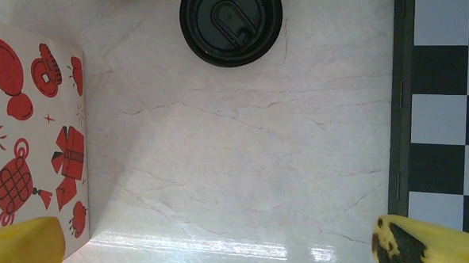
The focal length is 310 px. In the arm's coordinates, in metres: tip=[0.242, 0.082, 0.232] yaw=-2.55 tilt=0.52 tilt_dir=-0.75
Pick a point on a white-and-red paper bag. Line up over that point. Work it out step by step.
White-and-red paper bag: at (24, 169)
Spot straight below the gripper: (244, 160)
Offset right in the image ≈ -0.157 m
Offset up in the image ≈ 0.003 m
Image right, in the arm's axes = (cos(yaw), sin(yaw)) = (cos(-2.55), sin(-2.55)) = (-0.830, -0.558)
Image up, in the arm's axes = (-sin(yaw), cos(yaw)) = (0.558, -0.830)
Move = offset right * image right + offset up * image up = -0.157 * (-0.830, -0.558) + 0.003 * (0.558, -0.830) = (0.132, 0.085) m
New position = tip + move = (0.242, 0.082) + (0.132, 0.085) = (0.374, 0.167) m
Length of the move = sqrt(0.132^2 + 0.085^2) = 0.157 m
Lined up already (within 0.02 m)? 0.157 >= 0.02, so no
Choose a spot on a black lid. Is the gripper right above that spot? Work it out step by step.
Black lid: at (230, 5)
Spot straight below the gripper: (244, 160)
Offset right in the image ≈ -0.010 m
Offset up in the image ≈ 0.146 m
Image right, in the arm's axes = (cos(yaw), sin(yaw)) = (cos(-2.55), sin(-2.55)) = (-0.830, -0.558)
Image up, in the arm's axes = (-sin(yaw), cos(yaw)) = (0.558, -0.830)
Move = offset right * image right + offset up * image up = -0.010 * (-0.830, -0.558) + 0.146 * (0.558, -0.830) = (0.090, -0.116) m
New position = tip + move = (0.242, 0.082) + (0.090, -0.116) = (0.332, -0.034) m
Length of the move = sqrt(0.090^2 + (-0.116)^2) = 0.147 m
Lined up (within 0.02 m)? 0.147 >= 0.02, so no
